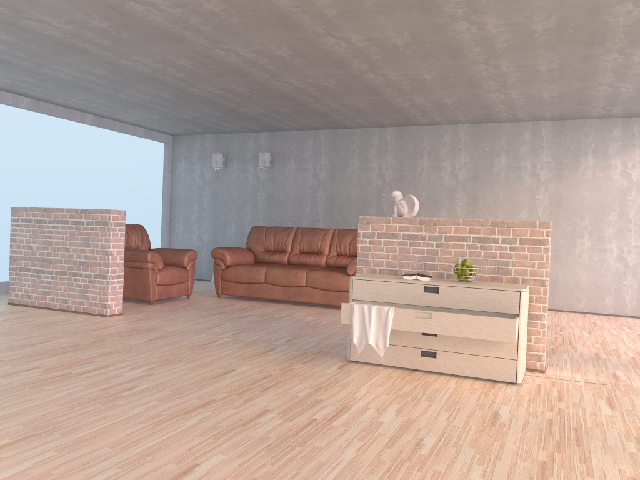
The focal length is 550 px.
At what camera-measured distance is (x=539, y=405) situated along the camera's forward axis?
10.2ft

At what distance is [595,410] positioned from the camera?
3058 mm

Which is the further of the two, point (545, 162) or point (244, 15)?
point (545, 162)

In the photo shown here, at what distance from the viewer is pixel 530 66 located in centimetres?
496

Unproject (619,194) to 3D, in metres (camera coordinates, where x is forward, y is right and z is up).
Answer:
(6.89, 3.72, 0.56)

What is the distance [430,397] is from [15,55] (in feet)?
15.9

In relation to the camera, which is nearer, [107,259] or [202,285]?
[107,259]

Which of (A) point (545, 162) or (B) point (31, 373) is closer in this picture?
(B) point (31, 373)

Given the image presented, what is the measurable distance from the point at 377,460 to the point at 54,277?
181 inches

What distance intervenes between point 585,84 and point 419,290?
3197 mm

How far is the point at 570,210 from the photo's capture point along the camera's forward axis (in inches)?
280

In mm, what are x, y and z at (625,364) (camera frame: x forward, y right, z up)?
(4241, 2336, -949)

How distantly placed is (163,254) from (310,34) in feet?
12.3

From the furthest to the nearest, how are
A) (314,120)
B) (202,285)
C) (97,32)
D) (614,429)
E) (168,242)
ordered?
(168,242)
(202,285)
(314,120)
(97,32)
(614,429)

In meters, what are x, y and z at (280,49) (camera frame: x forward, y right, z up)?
(4.74, -0.33, 1.63)

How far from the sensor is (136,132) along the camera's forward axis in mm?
8825

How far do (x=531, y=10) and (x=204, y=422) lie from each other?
10.9 ft

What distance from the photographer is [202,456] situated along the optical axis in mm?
2247

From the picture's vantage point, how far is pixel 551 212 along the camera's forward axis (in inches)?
283

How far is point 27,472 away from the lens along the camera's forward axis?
2.05 metres

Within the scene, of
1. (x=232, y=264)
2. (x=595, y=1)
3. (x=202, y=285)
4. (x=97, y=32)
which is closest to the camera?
(x=595, y=1)

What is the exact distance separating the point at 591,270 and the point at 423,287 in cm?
428

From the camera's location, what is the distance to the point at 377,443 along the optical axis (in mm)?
2458
